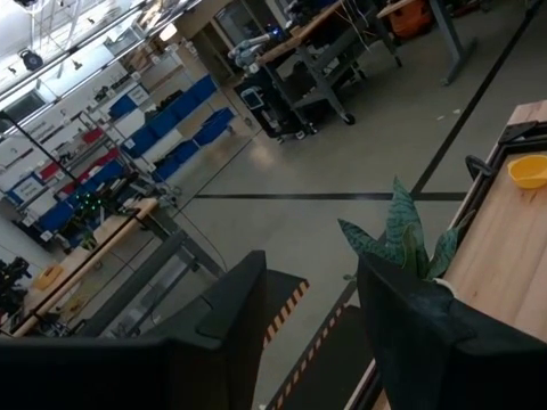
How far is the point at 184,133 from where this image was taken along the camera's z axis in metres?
3.461

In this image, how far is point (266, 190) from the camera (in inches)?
148.13

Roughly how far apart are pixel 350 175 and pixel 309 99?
4.504 ft

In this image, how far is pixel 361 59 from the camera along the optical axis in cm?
501.1

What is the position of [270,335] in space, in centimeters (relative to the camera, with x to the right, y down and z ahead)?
(-1.5, 74.5, 209.8)

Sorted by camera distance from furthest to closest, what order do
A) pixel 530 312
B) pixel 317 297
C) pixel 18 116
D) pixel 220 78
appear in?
pixel 220 78, pixel 18 116, pixel 317 297, pixel 530 312

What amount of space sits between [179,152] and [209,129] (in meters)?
0.352

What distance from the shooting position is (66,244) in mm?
3124

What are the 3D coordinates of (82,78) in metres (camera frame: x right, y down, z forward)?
(-1.590, -1.061, 3.118)

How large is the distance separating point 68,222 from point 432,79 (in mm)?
3535

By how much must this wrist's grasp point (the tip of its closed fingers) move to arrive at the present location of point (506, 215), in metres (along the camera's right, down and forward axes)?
(0.407, -0.001, 0.538)

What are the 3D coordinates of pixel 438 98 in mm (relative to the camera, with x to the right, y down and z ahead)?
(1421, -920, 3125)

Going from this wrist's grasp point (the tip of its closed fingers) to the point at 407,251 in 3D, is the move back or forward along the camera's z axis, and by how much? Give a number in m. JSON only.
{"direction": "forward", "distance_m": 0.371}

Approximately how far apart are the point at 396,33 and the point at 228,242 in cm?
324.1

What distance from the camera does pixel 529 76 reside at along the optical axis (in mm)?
2593

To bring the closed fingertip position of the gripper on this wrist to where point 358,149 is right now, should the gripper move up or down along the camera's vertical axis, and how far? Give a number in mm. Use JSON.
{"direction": "up", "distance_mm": 518}

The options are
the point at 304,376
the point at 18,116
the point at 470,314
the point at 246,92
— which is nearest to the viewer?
the point at 470,314

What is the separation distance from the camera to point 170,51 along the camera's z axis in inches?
132.54

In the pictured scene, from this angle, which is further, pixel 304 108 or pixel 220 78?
pixel 304 108

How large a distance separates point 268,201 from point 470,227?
2930mm

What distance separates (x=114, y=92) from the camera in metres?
3.205

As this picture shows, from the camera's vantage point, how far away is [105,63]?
3180 mm

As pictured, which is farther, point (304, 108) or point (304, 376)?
point (304, 108)

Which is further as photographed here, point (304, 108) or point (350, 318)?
point (304, 108)

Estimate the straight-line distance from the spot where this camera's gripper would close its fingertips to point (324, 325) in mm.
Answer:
1920

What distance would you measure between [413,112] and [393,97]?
0.573 meters

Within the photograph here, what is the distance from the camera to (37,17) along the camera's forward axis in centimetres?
280.5
